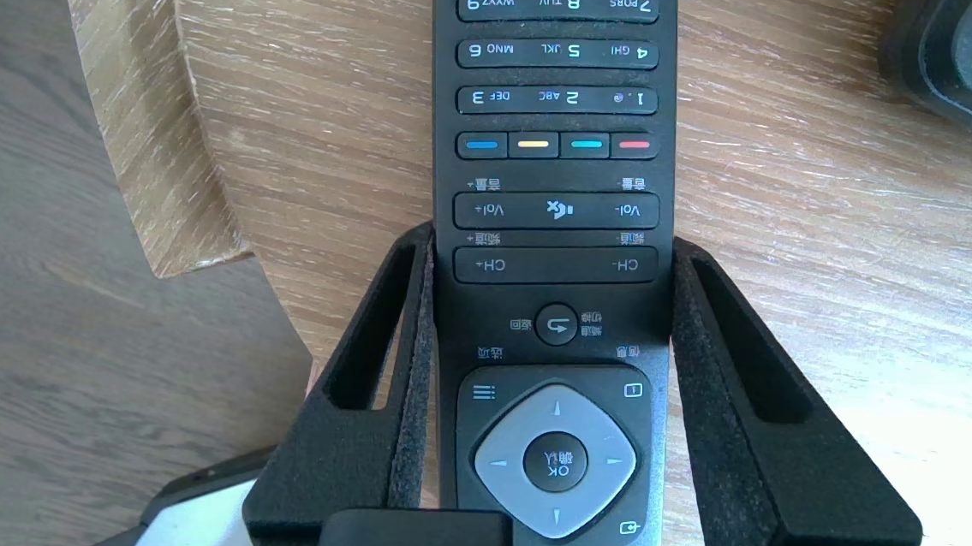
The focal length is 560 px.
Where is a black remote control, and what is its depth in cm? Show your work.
Location: (553, 18)
Endpoints: (436, 255), (670, 257)
Span in pixels = √((670 − 436)² + (257 − 255)²) = 234 px
True span ≈ 4.8 cm
Depth = focal length × true span ÷ span in pixels = 560 × 4.8 ÷ 234 = 11.5 cm
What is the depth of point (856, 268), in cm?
13.4
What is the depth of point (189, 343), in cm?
76.4
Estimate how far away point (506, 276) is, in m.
0.114
